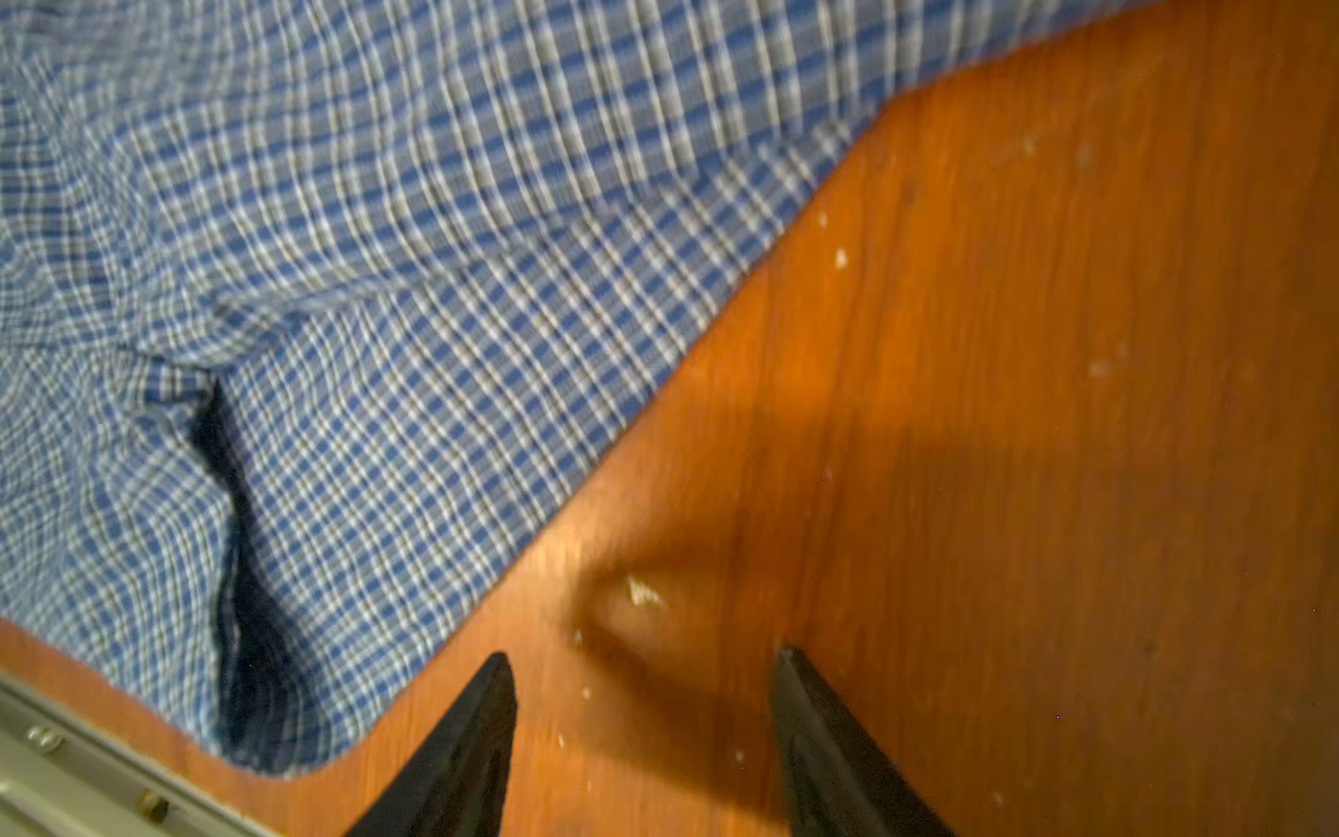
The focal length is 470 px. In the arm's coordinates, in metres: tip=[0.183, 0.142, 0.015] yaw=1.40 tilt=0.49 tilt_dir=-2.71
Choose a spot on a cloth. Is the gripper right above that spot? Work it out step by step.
Cloth: at (379, 236)
Where the gripper would land: (653, 663)
Offset right in the image ≈ -0.054 m
Offset up in the image ≈ 0.083 m
Image right, in the arm's axes = (cos(yaw), sin(yaw)) = (cos(1.40), sin(1.40)) = (0.170, 0.985)
Image up, in the arm's axes = (-sin(yaw), cos(yaw)) = (-0.985, 0.170)
Move = offset right × image right + offset up × image up = -0.054 × (0.170, 0.985) + 0.083 × (-0.985, 0.170) = (-0.091, -0.039) m
Goal = tip + move = (0.183, 0.142) + (-0.091, -0.039) = (0.092, 0.103) m
Distance to move = √((-0.091)² + (-0.039)²) = 0.099 m
Lined up (within 0.02 m)? 0.099 ≥ 0.02, so no
